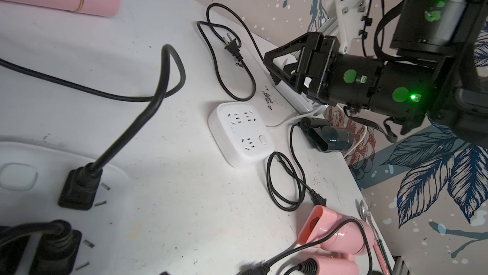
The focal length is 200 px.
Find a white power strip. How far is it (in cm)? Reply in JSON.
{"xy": [239, 130], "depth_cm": 31.0}
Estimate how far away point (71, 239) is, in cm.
12.2
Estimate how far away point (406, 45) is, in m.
0.205
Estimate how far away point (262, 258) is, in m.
0.280
